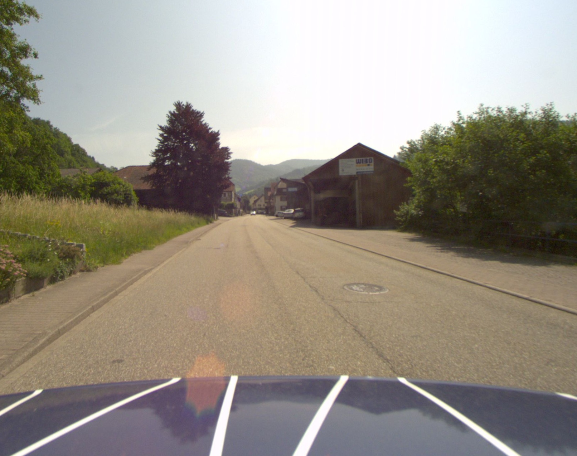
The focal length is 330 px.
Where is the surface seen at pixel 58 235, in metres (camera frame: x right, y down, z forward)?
(-6.94, 0.24, 8.79)

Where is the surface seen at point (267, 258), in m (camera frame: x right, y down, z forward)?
(-0.80, 1.01, 10.99)

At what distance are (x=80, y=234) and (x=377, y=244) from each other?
1257 centimetres

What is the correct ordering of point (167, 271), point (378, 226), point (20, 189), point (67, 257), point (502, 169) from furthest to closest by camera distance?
point (378, 226), point (20, 189), point (502, 169), point (167, 271), point (67, 257)

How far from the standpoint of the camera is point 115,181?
37.0 m

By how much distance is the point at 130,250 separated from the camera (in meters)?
10.5

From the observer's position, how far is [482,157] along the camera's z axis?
13505mm

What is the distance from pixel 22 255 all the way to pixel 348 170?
94.2ft

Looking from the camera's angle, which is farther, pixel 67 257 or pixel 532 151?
pixel 532 151

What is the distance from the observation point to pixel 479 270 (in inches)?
392

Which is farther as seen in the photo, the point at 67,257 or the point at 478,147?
the point at 478,147

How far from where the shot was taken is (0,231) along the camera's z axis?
7734 mm

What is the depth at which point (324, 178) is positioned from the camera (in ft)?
105

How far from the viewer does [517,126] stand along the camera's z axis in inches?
561

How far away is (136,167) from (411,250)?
48025 millimetres

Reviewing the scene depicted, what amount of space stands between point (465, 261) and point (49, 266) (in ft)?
38.5

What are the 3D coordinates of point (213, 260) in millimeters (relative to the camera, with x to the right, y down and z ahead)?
(-2598, 1077, 10762)

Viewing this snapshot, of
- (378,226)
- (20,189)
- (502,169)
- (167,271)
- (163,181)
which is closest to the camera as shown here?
(167,271)

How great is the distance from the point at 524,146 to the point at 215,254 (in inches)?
507

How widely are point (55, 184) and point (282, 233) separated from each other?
59.4 ft

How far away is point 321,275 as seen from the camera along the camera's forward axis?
8.36m

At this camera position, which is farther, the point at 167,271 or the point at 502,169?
the point at 502,169

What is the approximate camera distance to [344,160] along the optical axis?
31.7m
